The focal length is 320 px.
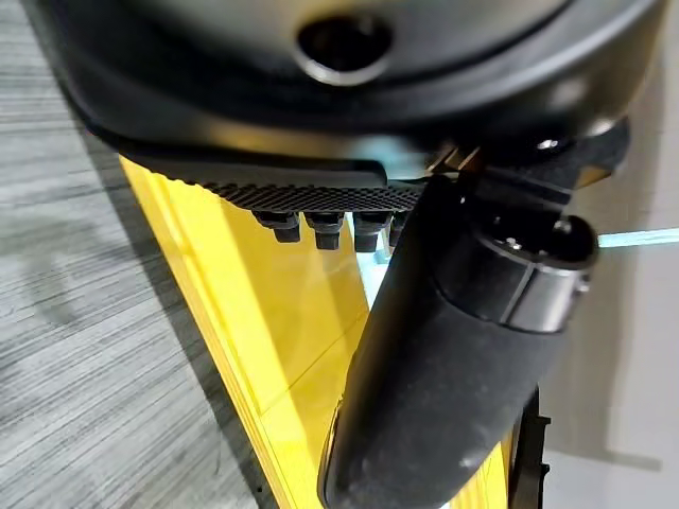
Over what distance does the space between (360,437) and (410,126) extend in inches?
3.07

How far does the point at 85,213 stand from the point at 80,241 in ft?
0.149

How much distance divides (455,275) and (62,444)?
2.302ft

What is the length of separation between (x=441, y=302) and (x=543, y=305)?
0.061 ft

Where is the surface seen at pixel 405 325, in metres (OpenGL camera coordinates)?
(0.011, -0.013, -0.073)

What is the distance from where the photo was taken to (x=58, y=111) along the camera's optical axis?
0.493 meters

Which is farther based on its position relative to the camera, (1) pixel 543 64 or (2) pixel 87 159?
(2) pixel 87 159

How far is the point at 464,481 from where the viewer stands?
8.4 centimetres

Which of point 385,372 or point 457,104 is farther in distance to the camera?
point 385,372

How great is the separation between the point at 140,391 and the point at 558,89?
0.734 m

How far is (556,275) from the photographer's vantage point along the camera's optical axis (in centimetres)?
5.9

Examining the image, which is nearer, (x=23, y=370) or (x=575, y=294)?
(x=575, y=294)

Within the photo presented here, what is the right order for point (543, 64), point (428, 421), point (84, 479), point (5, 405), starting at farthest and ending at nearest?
point (84, 479), point (5, 405), point (428, 421), point (543, 64)

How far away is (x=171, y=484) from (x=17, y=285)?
18.04 inches

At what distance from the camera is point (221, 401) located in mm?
728

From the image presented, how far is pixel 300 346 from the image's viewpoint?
2.198 feet

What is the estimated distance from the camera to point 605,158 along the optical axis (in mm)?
57

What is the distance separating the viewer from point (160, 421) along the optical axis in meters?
0.623

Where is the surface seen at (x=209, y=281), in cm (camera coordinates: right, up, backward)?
(-23.0, -2.3, -51.1)

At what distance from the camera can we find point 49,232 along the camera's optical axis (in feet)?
1.597

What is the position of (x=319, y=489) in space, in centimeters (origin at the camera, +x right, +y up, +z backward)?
(-1.1, -7.2, -10.5)

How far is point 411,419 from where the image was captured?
8.0 cm

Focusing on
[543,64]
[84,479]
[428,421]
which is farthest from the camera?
[84,479]
